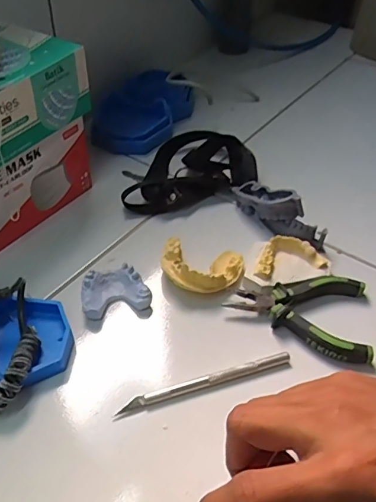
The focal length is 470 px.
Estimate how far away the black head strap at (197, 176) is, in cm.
52.2
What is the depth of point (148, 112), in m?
0.56
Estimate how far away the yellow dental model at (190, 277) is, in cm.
41.8
